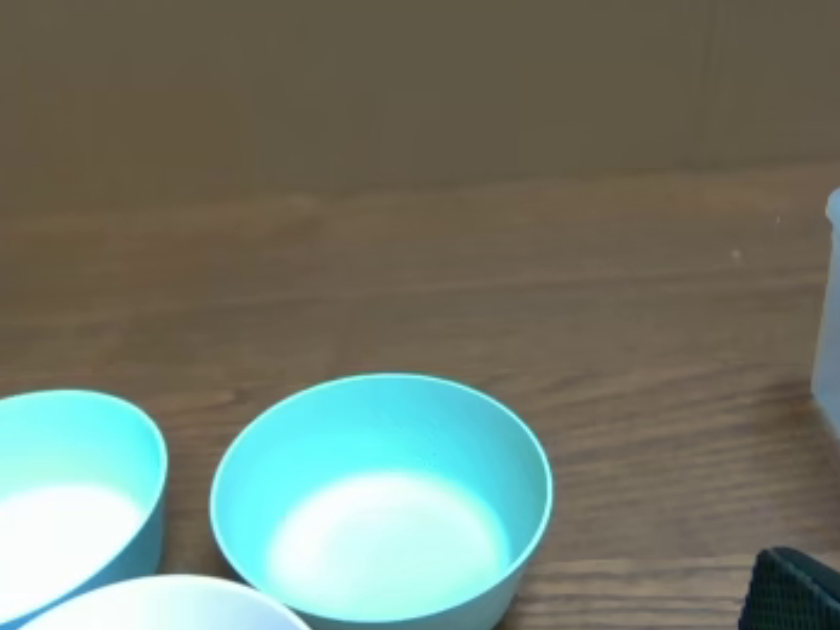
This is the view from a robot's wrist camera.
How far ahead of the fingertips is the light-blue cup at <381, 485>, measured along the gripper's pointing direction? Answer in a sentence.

Ignoring sideways offset, the light-blue cup at <381, 485> is ahead of the fingertips along the gripper's axis by 19.2 cm.

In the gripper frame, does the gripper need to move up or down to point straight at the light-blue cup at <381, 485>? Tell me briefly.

Move down.

